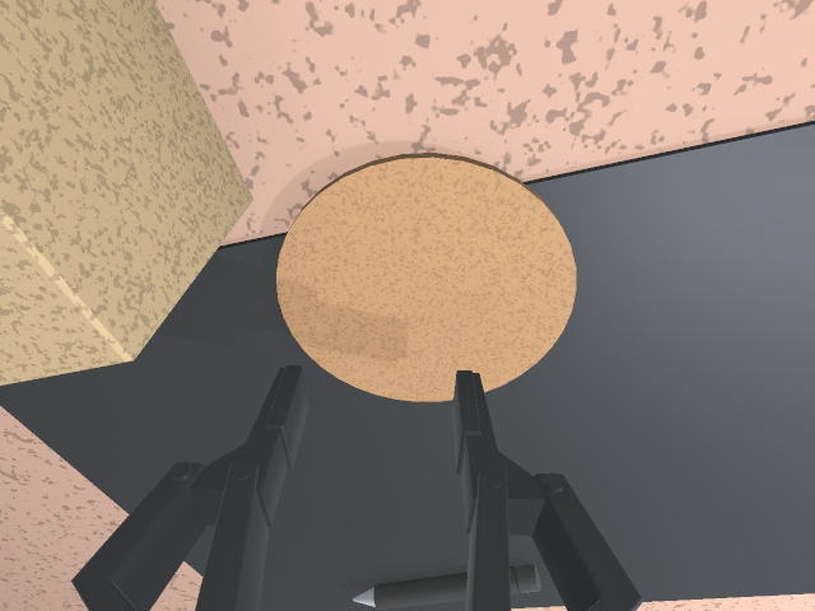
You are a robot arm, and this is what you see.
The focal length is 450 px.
In this picture, pixel (411, 241) is left of the gripper or right?
Right.
Would a move to the left bring the gripper in line with the coaster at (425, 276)?
No.
Is my end effector aligned on pixel (424, 323) inside 0.92 cm?
No.
From the wrist camera, does the marker show up left or right of the gripper?
Right.
Quick sanity check: is pixel (623, 36) closer than 30 cm to the end effector tips?
Yes.
What forward distance along the approach axis separates the fingertips from the coaster in centimetres? A rough figure will do.
2 cm.
how far till the fingertips are even with pixel (424, 323)
Answer in centimetres. A rough figure will do.
2 cm.
Along the tool's pointing axis, how far past the tip is pixel (411, 241) in centimetres? A rough figure will do.
2 cm.
